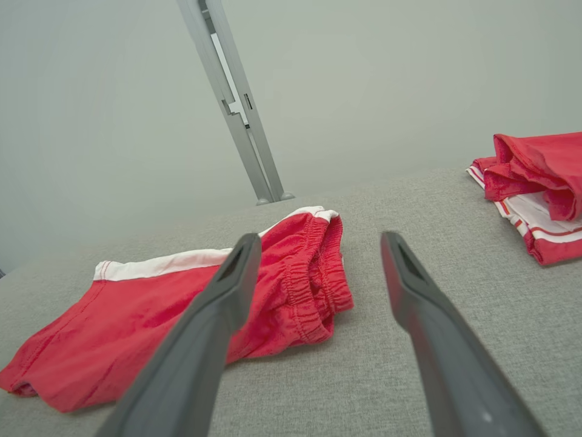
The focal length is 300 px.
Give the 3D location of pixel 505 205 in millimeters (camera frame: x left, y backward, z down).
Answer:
(-219, -293, -13)

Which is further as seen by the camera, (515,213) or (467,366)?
(515,213)

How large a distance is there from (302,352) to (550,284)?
0.192 m

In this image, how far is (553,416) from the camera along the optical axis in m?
0.148

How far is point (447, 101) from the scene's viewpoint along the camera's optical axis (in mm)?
657

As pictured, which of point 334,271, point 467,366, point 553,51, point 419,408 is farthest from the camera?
point 553,51

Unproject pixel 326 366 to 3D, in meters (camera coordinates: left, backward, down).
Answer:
(-0.025, -0.210, 0.104)

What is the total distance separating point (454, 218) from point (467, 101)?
19.51 inches

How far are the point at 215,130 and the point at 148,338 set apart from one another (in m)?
0.604

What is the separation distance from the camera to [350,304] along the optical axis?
0.713ft

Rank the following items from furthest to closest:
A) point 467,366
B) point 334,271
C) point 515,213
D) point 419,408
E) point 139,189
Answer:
point 139,189
point 515,213
point 334,271
point 419,408
point 467,366

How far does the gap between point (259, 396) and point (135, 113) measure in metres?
0.740

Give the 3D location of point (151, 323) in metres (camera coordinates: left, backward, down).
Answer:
(0.130, -0.287, 0.099)

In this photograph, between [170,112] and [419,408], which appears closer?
[419,408]

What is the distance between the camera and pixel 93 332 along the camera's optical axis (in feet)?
0.961

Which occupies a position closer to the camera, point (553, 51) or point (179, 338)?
point (179, 338)

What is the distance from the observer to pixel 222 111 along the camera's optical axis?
71.9cm

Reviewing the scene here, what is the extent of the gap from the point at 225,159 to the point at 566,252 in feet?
2.307

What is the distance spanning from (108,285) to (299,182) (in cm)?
52.2

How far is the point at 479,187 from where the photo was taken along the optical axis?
1.135ft

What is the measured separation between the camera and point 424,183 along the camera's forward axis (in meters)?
0.397

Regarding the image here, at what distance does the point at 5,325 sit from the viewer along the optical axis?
38.6cm

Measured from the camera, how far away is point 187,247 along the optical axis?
0.417 m
